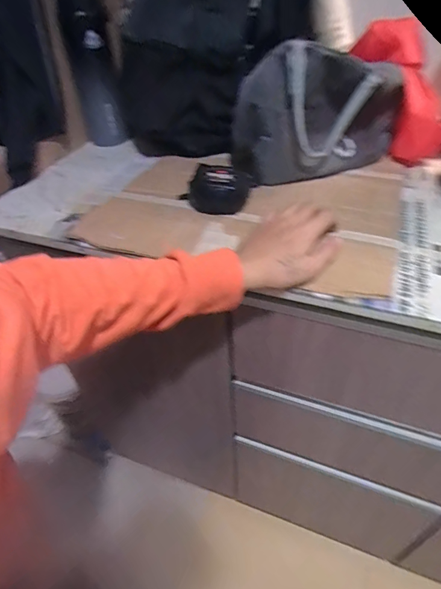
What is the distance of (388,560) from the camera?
856 mm

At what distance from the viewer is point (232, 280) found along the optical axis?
376mm

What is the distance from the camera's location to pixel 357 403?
0.52 meters

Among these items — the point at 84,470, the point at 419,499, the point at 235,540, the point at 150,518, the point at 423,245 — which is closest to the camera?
the point at 423,245

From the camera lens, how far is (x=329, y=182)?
55.6 centimetres

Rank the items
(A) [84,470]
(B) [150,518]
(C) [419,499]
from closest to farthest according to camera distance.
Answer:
(C) [419,499] < (B) [150,518] < (A) [84,470]

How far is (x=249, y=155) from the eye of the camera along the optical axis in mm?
545

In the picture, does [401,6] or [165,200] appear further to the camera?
[401,6]

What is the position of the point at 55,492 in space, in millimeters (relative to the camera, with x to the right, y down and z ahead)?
(-512, 611, 1151)

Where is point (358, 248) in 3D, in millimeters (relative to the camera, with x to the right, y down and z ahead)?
(158, -53, 426)

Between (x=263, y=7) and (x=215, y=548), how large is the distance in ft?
3.81

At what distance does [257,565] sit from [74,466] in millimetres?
631

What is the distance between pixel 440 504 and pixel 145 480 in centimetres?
80.7

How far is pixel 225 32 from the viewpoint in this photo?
0.55 m

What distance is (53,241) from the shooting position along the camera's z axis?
0.51 m

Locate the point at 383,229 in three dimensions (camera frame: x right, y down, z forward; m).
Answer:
(0.208, -0.083, 0.475)

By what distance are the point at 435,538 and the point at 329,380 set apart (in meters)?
0.46

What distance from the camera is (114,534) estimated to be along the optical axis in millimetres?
1068

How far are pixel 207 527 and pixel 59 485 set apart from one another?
19.37 inches

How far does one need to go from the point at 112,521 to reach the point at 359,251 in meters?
1.08

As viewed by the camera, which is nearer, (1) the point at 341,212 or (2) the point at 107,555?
(1) the point at 341,212

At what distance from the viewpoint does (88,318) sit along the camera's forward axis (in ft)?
1.11

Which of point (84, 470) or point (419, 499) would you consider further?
point (84, 470)
